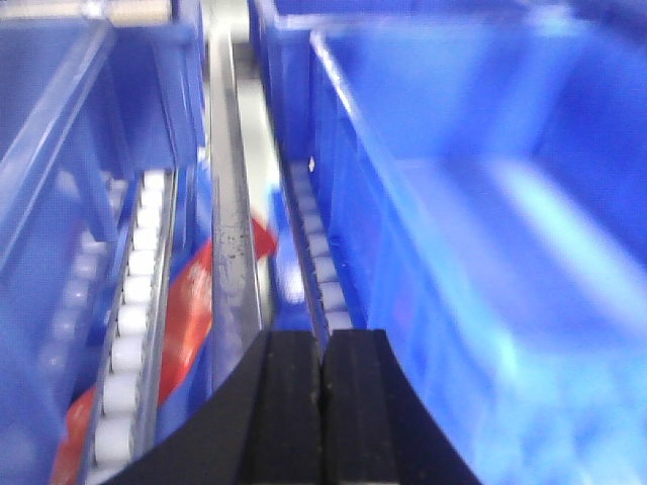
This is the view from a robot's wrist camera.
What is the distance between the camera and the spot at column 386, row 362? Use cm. 9.8
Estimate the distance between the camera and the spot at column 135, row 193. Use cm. 54.7
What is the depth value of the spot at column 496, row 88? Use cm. 55.1
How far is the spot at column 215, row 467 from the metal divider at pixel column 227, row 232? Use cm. 42.7
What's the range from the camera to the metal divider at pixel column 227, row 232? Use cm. 48.8
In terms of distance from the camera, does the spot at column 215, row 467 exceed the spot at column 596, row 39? nope
